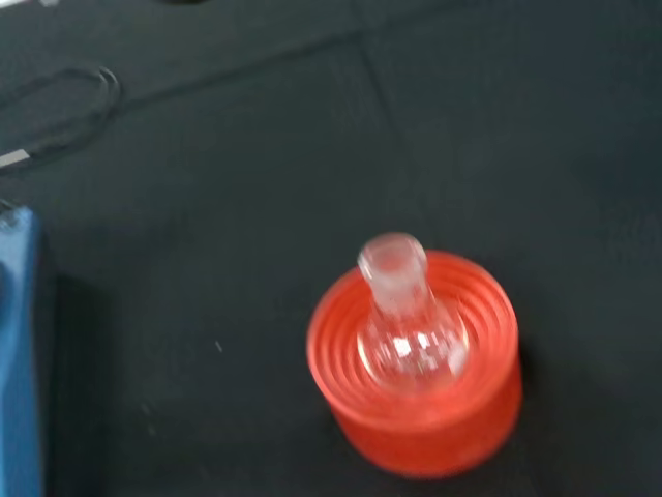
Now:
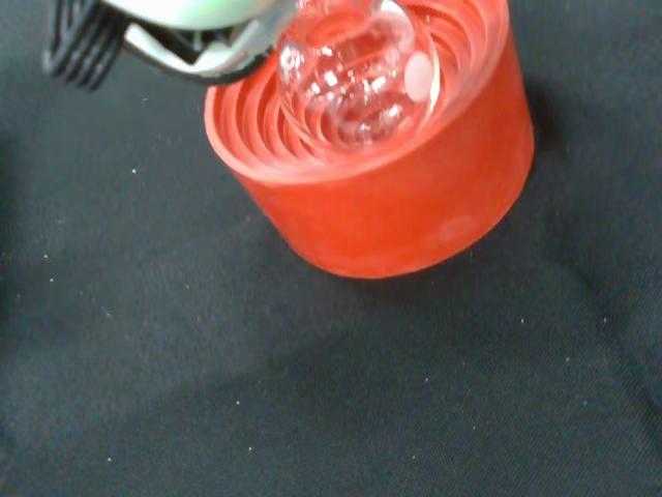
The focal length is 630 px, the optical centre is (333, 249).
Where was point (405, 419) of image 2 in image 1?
out of view
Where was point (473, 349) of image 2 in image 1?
out of view
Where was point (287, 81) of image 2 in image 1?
[367, 340]
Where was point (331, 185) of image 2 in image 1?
[400, 431]
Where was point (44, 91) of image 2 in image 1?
[137, 254]
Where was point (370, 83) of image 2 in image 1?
[427, 357]
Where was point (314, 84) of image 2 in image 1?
[387, 348]
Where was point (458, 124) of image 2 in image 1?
[482, 402]
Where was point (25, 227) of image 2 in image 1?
[127, 379]
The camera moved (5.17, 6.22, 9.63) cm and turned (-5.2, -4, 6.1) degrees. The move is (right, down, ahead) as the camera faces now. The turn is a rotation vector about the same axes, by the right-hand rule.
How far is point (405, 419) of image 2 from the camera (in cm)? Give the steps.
In image 1: out of view, so can't triangulate
Depth by eye ≈ 17.2 cm
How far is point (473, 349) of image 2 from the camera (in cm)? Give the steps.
In image 1: out of view, so can't triangulate
Depth by eye ≈ 17.5 cm
